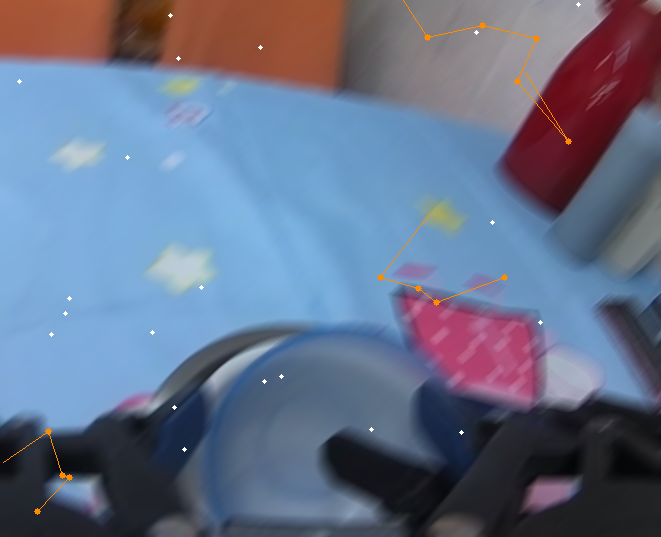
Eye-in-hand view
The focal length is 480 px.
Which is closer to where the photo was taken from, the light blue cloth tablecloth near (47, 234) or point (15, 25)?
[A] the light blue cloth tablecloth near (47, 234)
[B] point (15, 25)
[A]
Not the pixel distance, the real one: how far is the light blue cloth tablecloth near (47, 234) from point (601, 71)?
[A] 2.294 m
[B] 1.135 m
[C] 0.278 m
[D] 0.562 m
[D]
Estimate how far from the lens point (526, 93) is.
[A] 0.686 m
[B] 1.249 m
[A]
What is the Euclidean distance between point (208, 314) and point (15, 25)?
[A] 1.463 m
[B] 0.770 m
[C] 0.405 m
[B]
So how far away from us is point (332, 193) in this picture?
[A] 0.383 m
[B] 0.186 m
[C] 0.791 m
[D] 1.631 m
[A]
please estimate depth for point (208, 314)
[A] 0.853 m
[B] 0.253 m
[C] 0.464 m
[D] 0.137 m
[B]
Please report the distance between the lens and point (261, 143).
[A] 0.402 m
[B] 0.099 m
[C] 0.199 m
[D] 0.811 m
[A]
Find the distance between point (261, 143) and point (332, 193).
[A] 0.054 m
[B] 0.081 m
[B]
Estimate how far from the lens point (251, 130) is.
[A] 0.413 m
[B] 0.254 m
[A]
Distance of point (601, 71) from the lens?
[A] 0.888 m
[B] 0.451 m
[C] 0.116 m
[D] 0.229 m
[B]
